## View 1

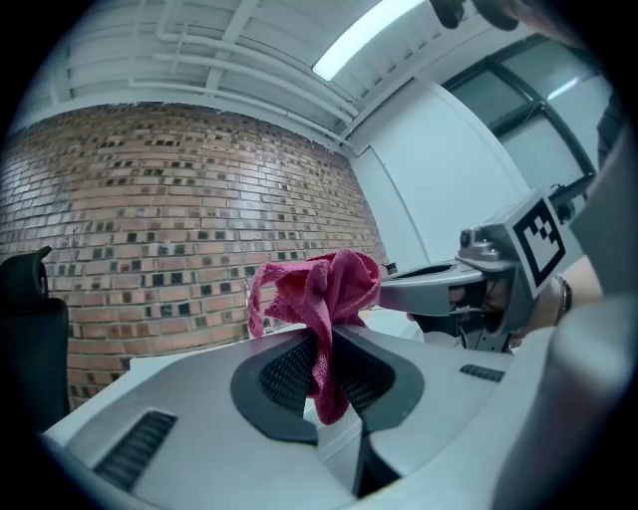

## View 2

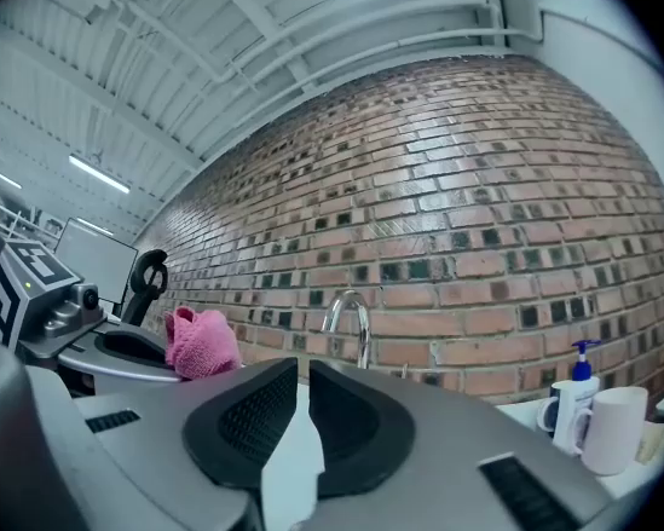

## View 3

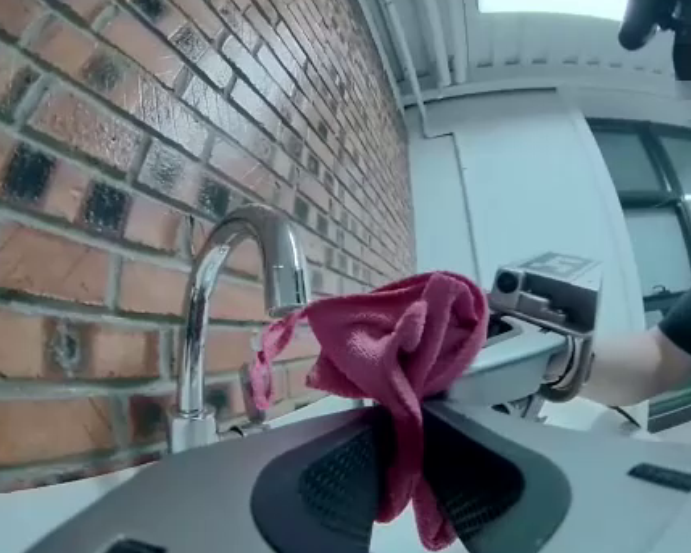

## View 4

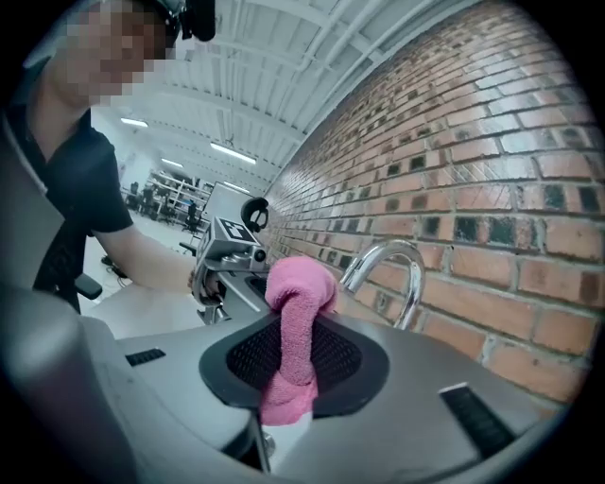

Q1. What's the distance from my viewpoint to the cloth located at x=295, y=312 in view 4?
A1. The depth is 87 mm.

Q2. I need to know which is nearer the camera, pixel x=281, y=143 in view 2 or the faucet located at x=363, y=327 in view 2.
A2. The closer one is the faucet located at x=363, y=327 in view 2.

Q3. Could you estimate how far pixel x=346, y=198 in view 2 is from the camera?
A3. Around 571 mm.

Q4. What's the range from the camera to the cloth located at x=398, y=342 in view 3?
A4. It's roughly 87 mm from the lens.

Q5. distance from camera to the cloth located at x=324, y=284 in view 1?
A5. Its depth is about 93 mm.

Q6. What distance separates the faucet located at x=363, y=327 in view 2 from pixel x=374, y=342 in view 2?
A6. My estimate is 90 mm.

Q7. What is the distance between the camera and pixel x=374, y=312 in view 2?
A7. Roughly 421 mm from the viewpoint.

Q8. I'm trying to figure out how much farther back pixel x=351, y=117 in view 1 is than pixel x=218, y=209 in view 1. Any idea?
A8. Close to 796 mm.

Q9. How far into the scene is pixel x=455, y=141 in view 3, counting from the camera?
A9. I'd say 1573 mm.

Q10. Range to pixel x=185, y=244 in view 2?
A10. Maybe 1013 mm.

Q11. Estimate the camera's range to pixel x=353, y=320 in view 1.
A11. Looks like 101 mm.

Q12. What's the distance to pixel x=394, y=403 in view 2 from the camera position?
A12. 63 mm.

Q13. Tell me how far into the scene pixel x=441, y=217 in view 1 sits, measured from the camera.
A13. About 1109 mm from the camera.

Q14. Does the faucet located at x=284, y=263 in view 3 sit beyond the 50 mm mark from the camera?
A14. Yes

